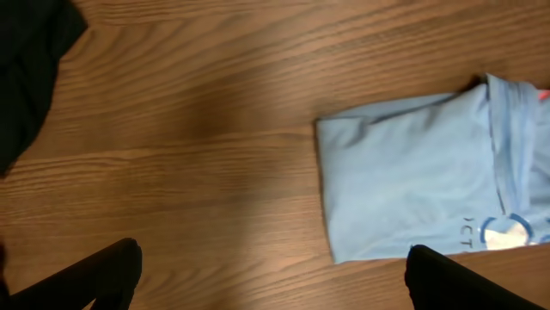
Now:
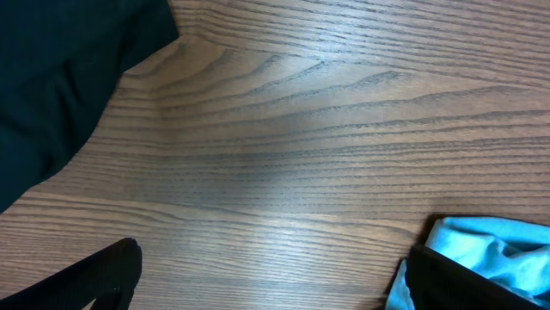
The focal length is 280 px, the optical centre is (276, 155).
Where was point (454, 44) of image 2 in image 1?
out of view
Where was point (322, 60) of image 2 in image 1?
[186, 19]
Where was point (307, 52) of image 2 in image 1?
[173, 16]
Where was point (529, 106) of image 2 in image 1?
[348, 14]
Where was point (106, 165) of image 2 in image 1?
[65, 130]
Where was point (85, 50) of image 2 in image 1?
[26, 45]
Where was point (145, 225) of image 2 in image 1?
[103, 170]
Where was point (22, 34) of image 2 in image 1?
out of view
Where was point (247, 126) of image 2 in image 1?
[151, 77]
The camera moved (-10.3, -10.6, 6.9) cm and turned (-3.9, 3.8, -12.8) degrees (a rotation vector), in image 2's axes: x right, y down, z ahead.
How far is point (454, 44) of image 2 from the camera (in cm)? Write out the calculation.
Same point in image 1: out of view, so can't triangulate
Depth ≈ 19.0 cm
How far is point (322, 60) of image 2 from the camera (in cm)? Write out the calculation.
Same point in image 1: (186, 19)
Lens distortion: small
Corrected for the turn = (186, 19) rotated by (3.9, -3.8, 12.8) degrees = (198, -28)
Parallax in x = 198 - 322 = -124 px
Pixels from centre = 198 - 276 = -78 px
Depth = (focal length * move right - pixels from centre * move ahead) / parallax = (280 * (-10.3) - (-78) * 6.9) / (-124) = (-2884 - (-538.2)) / (-124) = -2345.8 / (-124) = 18.9 cm
